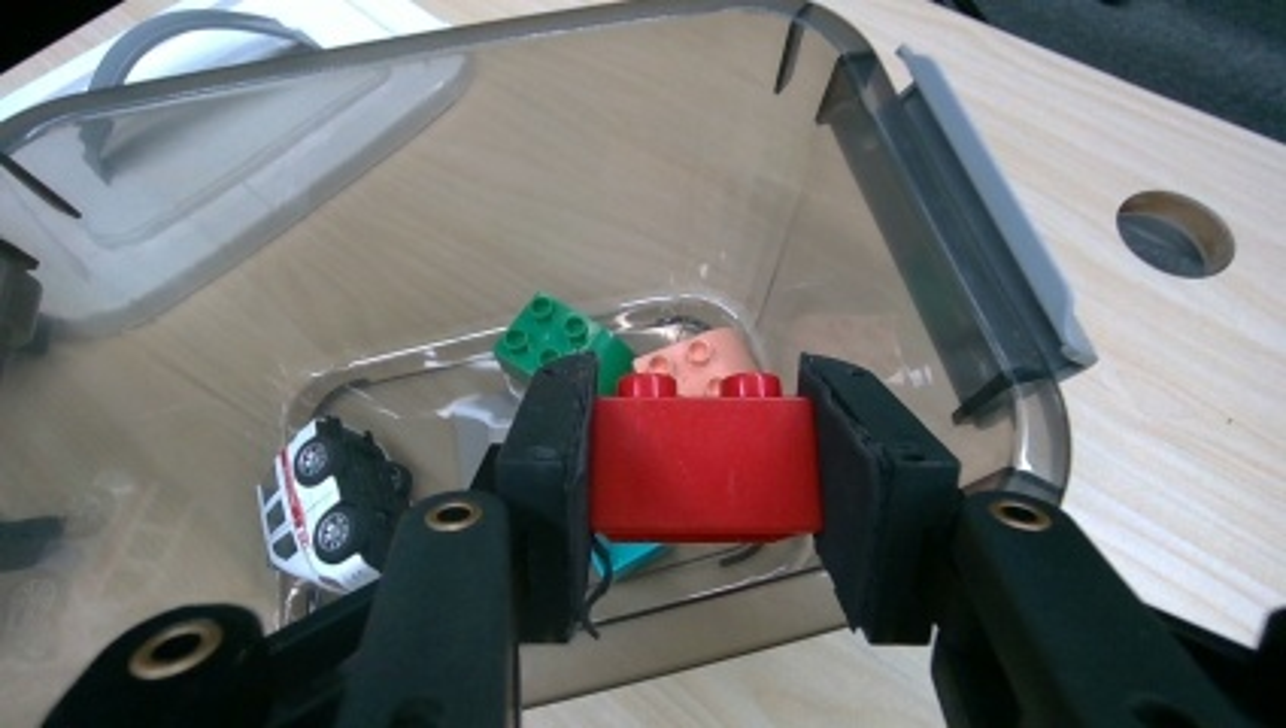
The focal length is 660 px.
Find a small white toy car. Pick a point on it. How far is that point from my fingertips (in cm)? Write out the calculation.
Where the fingertips would meet: pixel (693, 414), depth ≈ 11.2 cm
Small white toy car: pixel (338, 489), depth ≈ 20.6 cm
Ahead = object depth − fingertip depth = 20.6 − 11.2 = 9.4 cm
Right of the fingertips ≈ -10.4 cm
Down from the fingertips ≈ 3.1 cm
Distance = √(ahead² + right² + down²) = √(9.4² + (-10.4)² + 3.1²) = 14.4 cm
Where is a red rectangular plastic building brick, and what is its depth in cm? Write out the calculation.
Location: (702, 462)
Opposite edges: (706, 398), (706, 541)
Size in pixels = 541 − 398 = 143 px
True size ≈ 2.0 cm
Depth = focal length × true size ÷ size in pixels = 660 × 2.0 ÷ 143 = 9.2 cm
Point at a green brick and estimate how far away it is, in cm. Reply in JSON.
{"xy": [550, 332], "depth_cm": 25.6}
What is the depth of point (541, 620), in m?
0.08
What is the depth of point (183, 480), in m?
0.24
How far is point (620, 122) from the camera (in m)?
0.21
